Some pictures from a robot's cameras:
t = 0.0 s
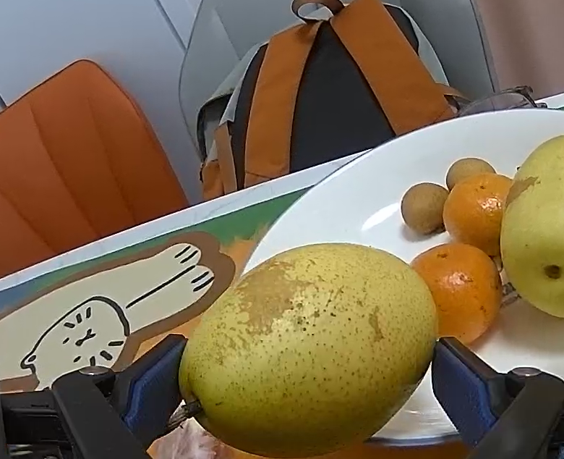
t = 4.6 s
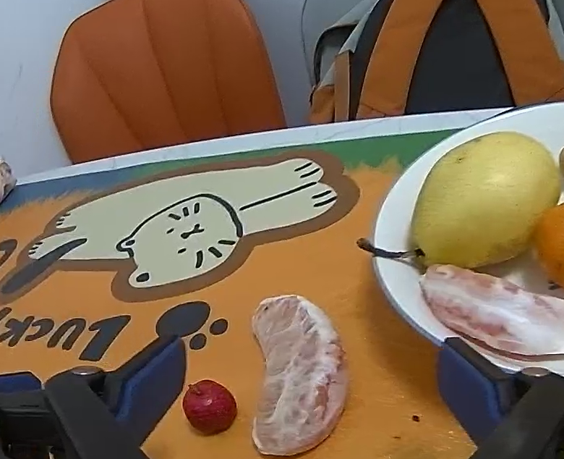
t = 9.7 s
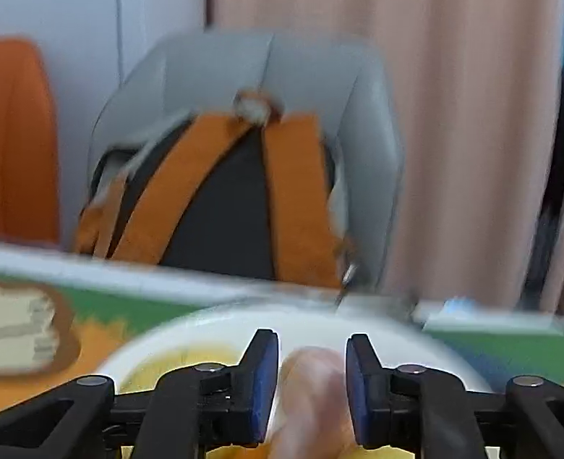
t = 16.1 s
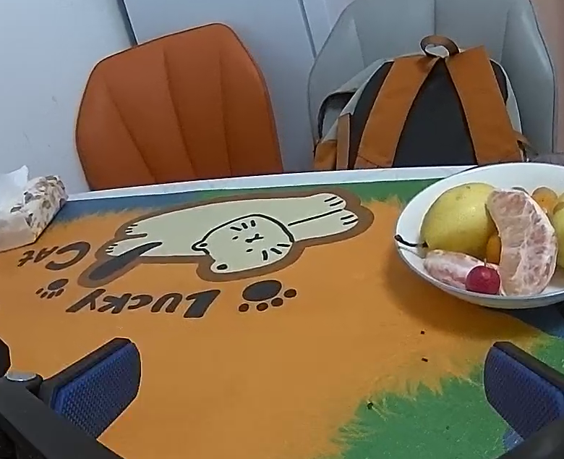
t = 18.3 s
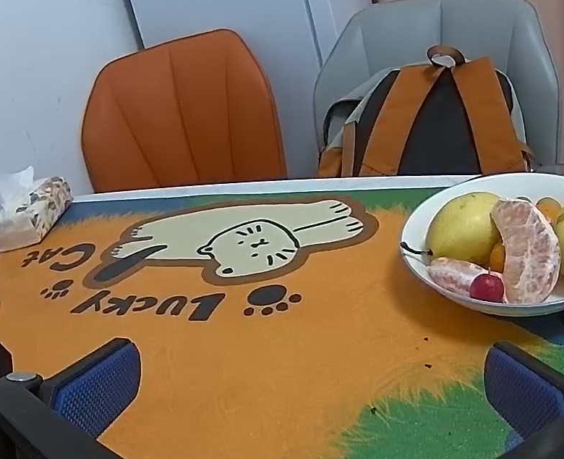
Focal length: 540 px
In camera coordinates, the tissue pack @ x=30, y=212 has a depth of 747 millimeters.
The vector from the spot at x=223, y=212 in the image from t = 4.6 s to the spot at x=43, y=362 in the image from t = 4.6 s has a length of 179 millimeters.
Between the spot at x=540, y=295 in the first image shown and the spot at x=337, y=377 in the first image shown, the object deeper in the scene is the spot at x=540, y=295 in the first image shown.
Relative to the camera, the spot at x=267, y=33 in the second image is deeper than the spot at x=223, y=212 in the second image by 655 millimeters.
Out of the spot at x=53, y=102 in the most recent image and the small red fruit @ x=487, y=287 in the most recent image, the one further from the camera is the spot at x=53, y=102 in the most recent image.
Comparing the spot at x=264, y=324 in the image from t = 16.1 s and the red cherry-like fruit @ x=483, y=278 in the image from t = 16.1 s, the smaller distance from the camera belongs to the red cherry-like fruit @ x=483, y=278 in the image from t = 16.1 s.
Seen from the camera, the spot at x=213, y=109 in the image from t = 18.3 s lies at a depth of 1247 millimeters.
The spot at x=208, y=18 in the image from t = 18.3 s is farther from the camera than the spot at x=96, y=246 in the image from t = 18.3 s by 564 millimeters.
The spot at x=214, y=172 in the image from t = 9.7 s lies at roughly 670 millimeters from the camera.
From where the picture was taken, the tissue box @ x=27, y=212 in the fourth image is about 741 millimeters away.
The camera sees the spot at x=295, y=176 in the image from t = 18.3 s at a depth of 1363 millimeters.
